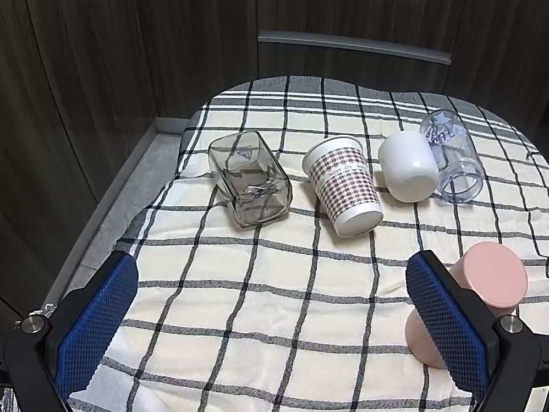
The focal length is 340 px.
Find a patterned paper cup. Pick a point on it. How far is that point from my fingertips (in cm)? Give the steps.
Where the fingertips would meet: at (271, 247), depth ≈ 13.1 cm
Patterned paper cup: at (335, 164), depth ≈ 34.4 cm
Ahead = object depth - fingertip depth = 34.4 - 13.1 = 21.3 cm
Right of the fingertips ≈ 6.5 cm
Down from the fingertips ≈ -2.9 cm
Total distance = √(ahead² + right² + down²) = √(21.3² + 6.5² + (-2.9)²) = 22.5 cm
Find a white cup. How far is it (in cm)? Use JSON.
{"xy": [408, 164], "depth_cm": 35.3}
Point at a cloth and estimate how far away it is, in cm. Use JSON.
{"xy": [258, 368], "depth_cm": 23.7}
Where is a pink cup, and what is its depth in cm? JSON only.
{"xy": [490, 268], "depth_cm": 19.1}
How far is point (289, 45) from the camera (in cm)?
95.0
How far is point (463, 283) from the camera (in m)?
0.190
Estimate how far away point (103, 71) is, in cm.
81.6
